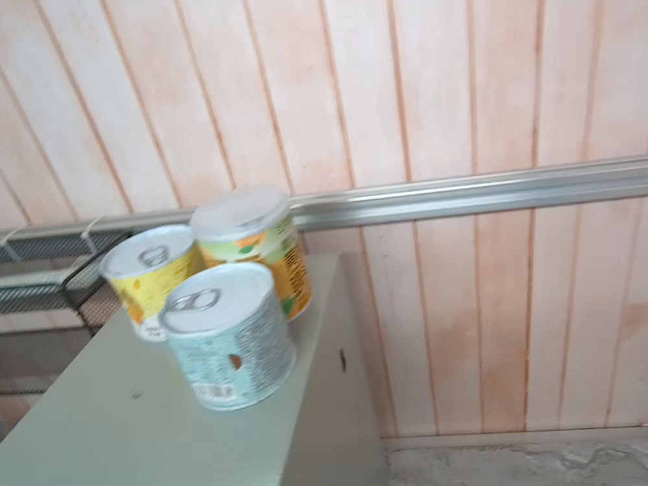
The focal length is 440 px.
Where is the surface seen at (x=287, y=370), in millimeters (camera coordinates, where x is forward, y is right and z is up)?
(306, -25, -85)

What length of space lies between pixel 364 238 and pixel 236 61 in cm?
22.7

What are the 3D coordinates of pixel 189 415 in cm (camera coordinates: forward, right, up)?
(30.0, -8.8, -11.0)

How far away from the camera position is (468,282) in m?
0.543

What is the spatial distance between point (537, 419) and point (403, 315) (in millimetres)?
272

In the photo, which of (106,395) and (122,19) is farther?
(122,19)

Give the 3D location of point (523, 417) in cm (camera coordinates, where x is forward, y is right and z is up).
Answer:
(61.2, 30.6, -25.3)

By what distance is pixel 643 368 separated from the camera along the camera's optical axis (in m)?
0.536

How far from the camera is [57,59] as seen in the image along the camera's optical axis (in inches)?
20.84

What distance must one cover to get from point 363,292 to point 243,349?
0.321m

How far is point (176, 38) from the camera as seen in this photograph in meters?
0.495

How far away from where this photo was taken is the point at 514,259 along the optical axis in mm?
515

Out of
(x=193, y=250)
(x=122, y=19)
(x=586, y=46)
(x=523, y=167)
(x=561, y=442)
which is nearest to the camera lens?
(x=193, y=250)

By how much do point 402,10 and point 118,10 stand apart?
0.286 m

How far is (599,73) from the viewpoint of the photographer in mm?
411

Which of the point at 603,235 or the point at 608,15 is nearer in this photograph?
the point at 608,15

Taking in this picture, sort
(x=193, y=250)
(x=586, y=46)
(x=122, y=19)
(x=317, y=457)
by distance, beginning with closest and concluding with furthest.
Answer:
(x=317, y=457), (x=193, y=250), (x=586, y=46), (x=122, y=19)

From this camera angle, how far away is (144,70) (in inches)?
20.31

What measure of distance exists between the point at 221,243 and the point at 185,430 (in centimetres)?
12.1

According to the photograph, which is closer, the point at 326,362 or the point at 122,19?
the point at 326,362

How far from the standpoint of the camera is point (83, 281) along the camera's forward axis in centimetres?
47.3

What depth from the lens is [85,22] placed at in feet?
1.666

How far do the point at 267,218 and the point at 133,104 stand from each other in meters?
0.293
